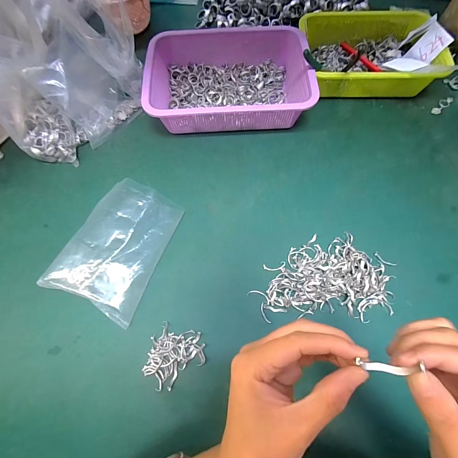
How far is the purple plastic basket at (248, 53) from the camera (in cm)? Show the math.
Edges: (141, 85), (316, 76)
Real size ≈ 34.4 cm
Size in the image = √((316 - 141)² + (85 - 76)²) = 175 px
Focal length ≈ 270 px
Distance from the camera = focal length × real size / size in the image = 270 × 34.4 / 175 = 53.1 cm
